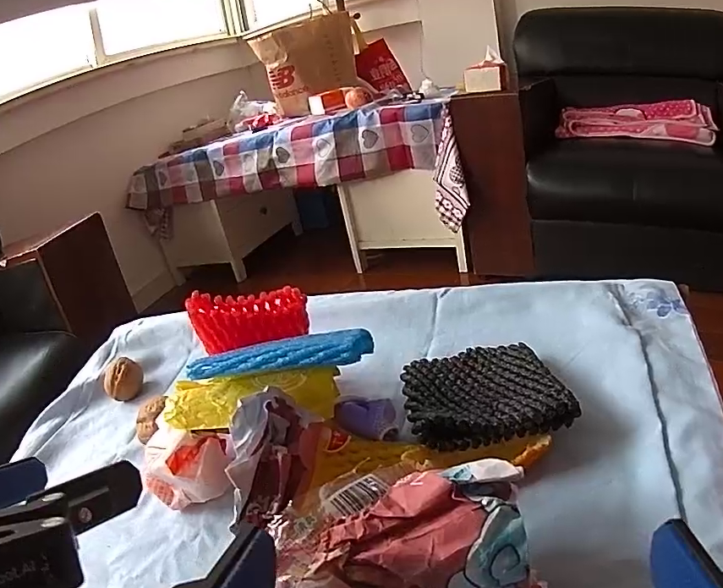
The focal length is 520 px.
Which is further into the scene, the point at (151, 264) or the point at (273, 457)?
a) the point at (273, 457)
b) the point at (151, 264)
b) the point at (151, 264)

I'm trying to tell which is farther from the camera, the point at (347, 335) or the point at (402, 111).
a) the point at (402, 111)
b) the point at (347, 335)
a) the point at (402, 111)

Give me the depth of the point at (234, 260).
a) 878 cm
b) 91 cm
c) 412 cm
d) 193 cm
d) 193 cm

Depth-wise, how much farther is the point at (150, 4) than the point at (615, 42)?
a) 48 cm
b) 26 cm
a) 48 cm

